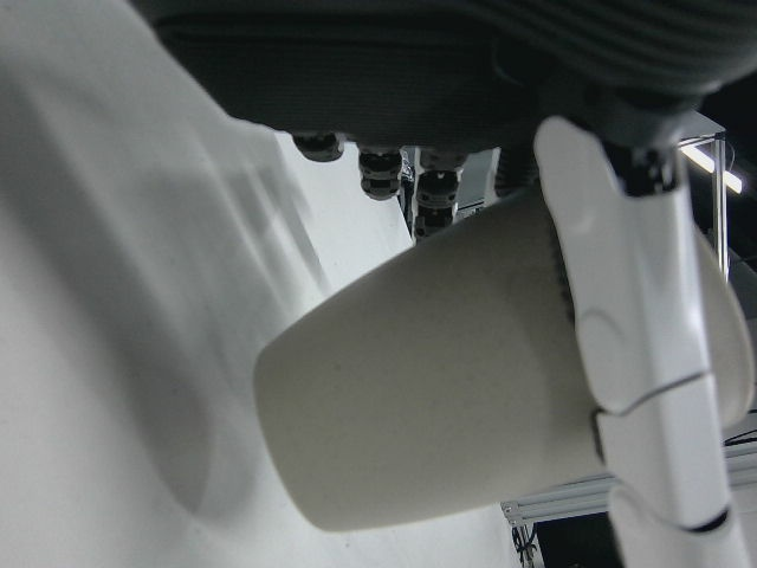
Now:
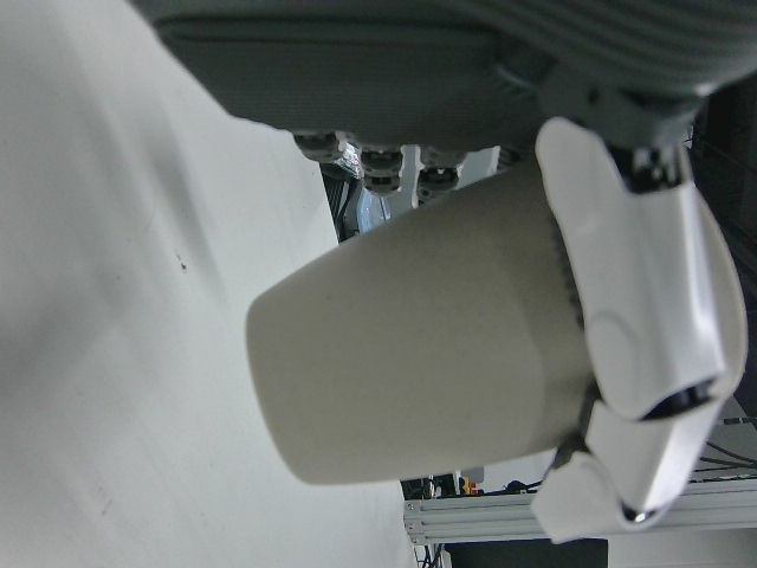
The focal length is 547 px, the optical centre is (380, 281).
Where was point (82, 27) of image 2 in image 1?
hidden
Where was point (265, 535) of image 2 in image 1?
[429, 540]
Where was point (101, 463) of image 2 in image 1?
hidden
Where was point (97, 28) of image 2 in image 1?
hidden
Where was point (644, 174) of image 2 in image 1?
on the gripper
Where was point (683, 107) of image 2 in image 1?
on the gripper
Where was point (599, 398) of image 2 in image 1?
on the gripper
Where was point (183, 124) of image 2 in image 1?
[316, 179]
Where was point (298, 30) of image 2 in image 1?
on the gripper
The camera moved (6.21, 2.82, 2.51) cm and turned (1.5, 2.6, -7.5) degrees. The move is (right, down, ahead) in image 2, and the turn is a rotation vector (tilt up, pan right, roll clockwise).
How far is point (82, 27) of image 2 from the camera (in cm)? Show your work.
Same point in image 1: hidden, so can't triangulate
Depth ≈ 22.2 cm
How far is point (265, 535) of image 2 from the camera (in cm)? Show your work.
Same point in image 1: (429, 540)
Lens distortion: small
With the camera's turn undone = (429, 540) rotated by (-1.5, -2.6, 7.5) degrees = (369, 560)
Parallax in x = 369 - 265 = 104 px
Pixels from centre = 369 - 380 = -11 px
Depth = (focal length * move right - pixels from centre * move ahead) / parallax = (547 * 6.21 - (-11) * 2.51) / 104 = (3396.87 - (-27.61)) / 104 = 3424.48 / 104 = 32.9 cm
